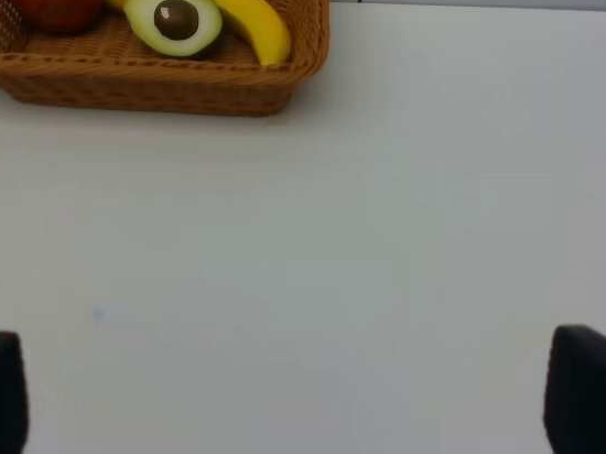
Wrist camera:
The tan basket @ (104, 68) sits on which side of the fingers, left or right?
Answer: Left.
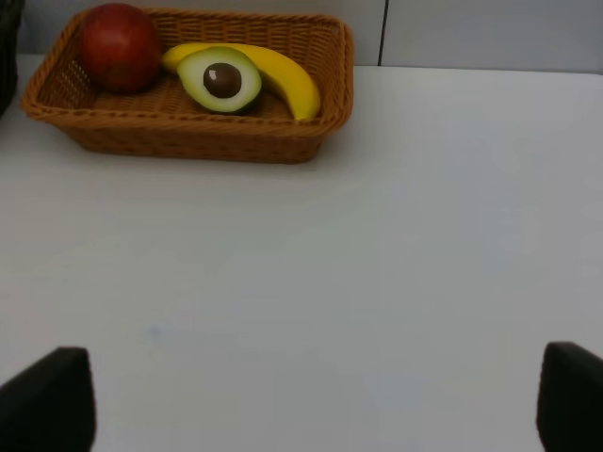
The tan basket @ (157, 122) sits on which side of the fingers, left or right?
Answer: Left.
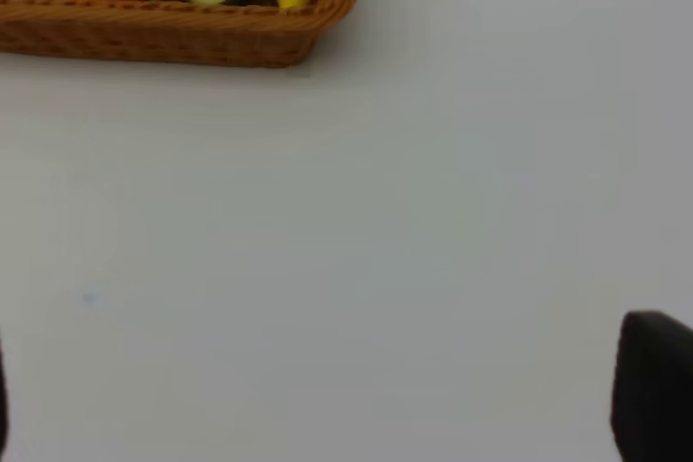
The tan basket @ (12, 7) sits on which side of the fingers, left or right?
Answer: Left.
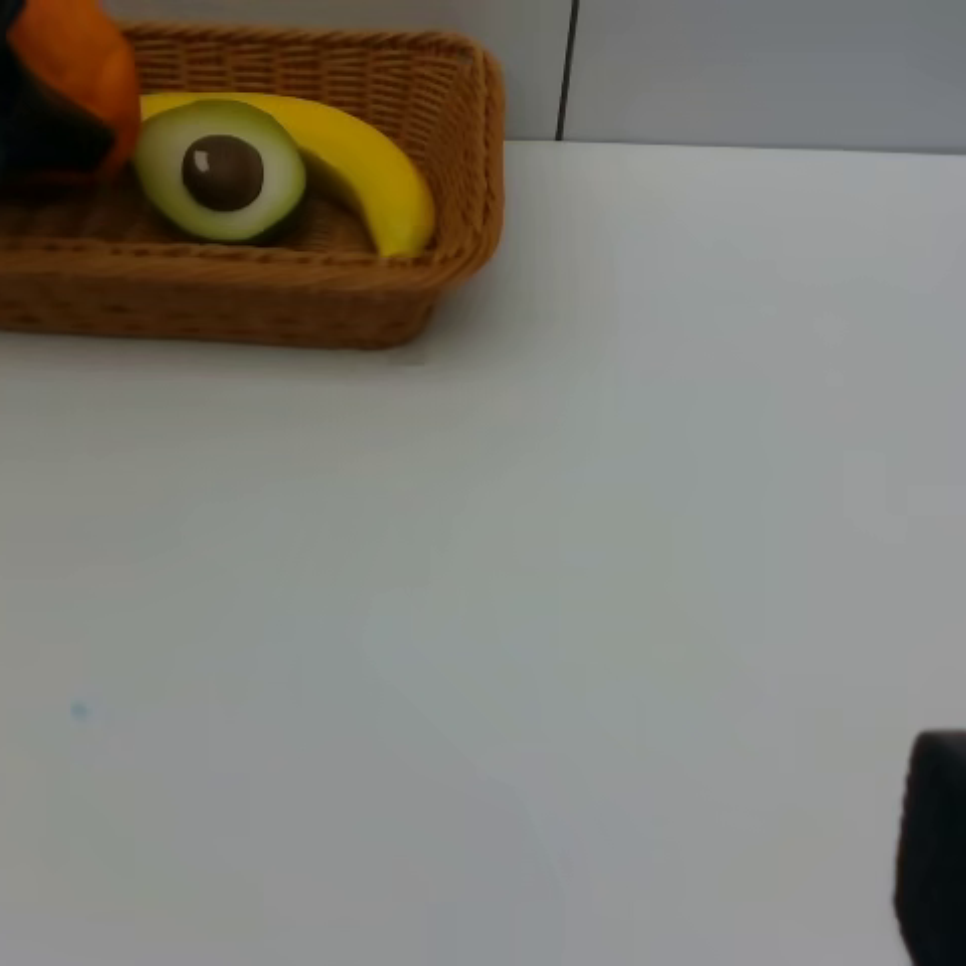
The basket @ (81, 262) sits on which side of the fingers, left or right?
Answer: Left.
